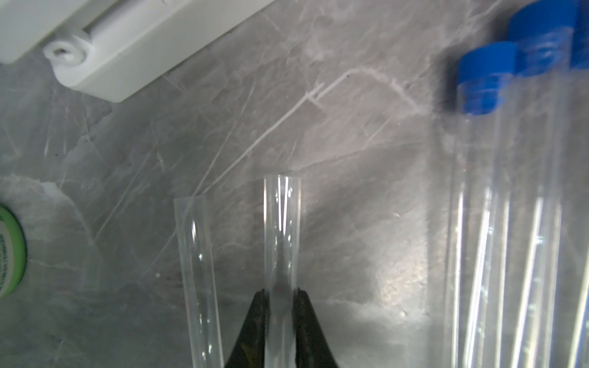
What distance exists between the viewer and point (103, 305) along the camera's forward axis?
5.02 inches

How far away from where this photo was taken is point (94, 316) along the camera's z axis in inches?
5.08

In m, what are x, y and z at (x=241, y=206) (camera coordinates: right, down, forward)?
(-0.023, 0.010, 0.107)

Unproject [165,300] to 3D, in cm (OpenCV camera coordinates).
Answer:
(-6.9, 6.2, 11.8)

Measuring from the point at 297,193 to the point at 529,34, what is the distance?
101mm

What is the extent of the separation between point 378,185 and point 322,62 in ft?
0.20

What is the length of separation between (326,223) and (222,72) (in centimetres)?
8.9

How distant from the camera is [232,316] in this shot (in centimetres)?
11.0

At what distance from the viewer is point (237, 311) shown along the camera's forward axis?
0.11 metres

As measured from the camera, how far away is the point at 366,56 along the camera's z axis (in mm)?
93

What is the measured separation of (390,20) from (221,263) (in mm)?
135

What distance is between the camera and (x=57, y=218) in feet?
0.44

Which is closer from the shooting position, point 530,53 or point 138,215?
point 530,53

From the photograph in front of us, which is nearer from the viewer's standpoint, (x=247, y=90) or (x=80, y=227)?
(x=247, y=90)

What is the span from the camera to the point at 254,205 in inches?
4.15

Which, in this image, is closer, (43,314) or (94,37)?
(94,37)

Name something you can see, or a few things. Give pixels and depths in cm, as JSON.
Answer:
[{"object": "white box", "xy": [127, 47], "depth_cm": 9.2}]

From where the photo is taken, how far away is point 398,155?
9.1 cm
